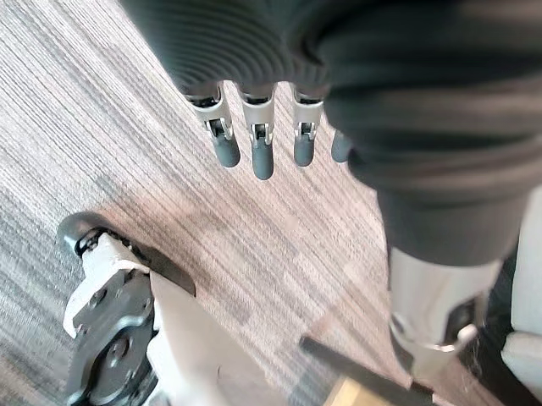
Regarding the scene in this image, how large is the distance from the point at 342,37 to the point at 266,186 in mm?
421

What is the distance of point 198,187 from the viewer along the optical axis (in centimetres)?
42.0

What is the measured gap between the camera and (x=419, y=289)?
0.210 ft

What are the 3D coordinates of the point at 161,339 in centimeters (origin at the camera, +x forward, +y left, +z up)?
(11.4, 5.2, -5.8)

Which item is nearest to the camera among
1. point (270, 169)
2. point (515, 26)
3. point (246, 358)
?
point (515, 26)

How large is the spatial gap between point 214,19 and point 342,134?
0.131 ft

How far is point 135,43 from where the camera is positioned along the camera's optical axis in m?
0.41

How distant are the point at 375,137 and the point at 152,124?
42.8cm

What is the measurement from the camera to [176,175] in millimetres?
408

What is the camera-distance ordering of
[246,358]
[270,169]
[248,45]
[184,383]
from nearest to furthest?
[248,45]
[184,383]
[246,358]
[270,169]

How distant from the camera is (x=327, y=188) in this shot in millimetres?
515

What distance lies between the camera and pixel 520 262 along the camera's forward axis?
50.9 cm

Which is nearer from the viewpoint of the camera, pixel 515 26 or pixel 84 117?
pixel 515 26

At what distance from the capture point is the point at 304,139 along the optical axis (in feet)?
0.52

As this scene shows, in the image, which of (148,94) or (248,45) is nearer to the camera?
(248,45)

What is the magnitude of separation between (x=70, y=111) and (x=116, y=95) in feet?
0.21

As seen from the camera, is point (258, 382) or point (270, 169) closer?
point (258, 382)

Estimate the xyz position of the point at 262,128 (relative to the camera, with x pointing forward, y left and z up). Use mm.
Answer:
(140, 9, 45)

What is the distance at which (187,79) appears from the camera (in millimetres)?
89

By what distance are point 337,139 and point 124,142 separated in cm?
36.8

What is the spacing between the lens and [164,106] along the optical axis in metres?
0.41

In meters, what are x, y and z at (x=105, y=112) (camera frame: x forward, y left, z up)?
(0.382, 0.258, 0.145)

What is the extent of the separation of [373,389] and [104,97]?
1.753ft
